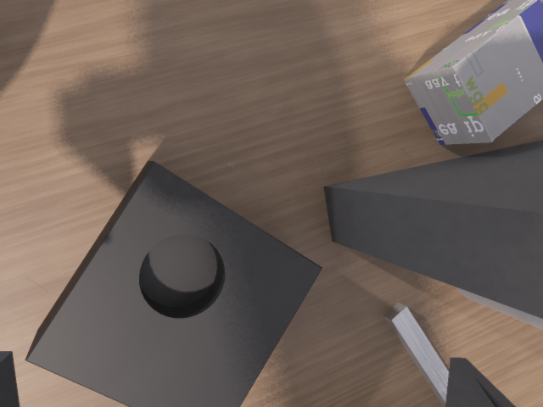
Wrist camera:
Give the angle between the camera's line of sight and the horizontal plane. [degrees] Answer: 71 degrees
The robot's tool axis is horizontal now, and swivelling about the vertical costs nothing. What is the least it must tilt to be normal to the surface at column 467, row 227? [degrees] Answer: 0 degrees
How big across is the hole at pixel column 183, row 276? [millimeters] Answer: 30 mm
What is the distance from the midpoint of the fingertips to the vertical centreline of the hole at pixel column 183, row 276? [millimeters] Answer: 5 mm
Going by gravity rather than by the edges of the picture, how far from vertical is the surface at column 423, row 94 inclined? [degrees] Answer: 0 degrees
